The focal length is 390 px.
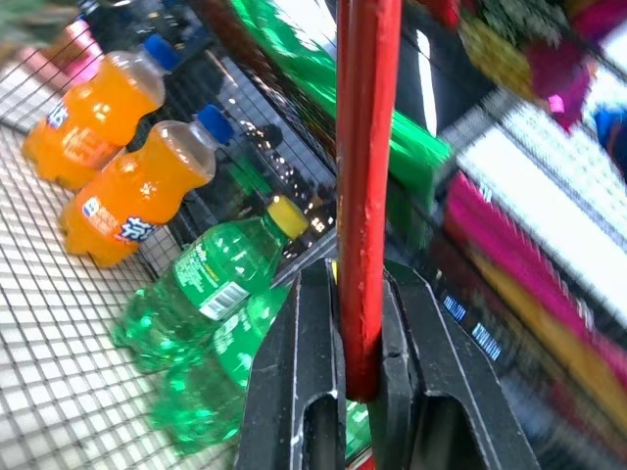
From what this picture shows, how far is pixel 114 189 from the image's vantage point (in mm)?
289

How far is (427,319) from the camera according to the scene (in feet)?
0.227

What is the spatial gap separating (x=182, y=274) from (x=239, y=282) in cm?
3.9

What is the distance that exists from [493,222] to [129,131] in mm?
330

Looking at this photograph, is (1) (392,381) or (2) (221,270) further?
(2) (221,270)

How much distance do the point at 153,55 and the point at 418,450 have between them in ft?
1.149

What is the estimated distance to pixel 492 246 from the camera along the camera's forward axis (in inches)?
5.03

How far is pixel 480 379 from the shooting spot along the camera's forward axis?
6.1 centimetres

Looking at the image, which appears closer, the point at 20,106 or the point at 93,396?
the point at 93,396

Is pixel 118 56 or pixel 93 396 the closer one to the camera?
pixel 93 396

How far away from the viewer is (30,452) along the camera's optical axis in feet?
0.586

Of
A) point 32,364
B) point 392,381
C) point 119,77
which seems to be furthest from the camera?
point 119,77

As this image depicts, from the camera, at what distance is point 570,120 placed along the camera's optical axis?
0.285 metres

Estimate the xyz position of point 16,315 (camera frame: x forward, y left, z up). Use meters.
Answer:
(0.222, 0.170, -0.047)

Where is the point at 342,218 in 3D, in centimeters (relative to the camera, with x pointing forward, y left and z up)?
(6.2, -0.5, 0.2)

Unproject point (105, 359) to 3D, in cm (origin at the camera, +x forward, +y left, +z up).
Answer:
(25.7, 13.6, -8.4)

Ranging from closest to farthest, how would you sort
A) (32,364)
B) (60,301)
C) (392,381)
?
(392,381) → (32,364) → (60,301)

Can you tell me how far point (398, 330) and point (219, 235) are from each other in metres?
0.216

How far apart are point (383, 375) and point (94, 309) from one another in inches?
10.95

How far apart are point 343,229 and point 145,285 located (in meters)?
0.335

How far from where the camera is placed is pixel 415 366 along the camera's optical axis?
0.063m

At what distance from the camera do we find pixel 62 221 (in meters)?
0.306

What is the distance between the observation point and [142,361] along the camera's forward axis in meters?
0.274
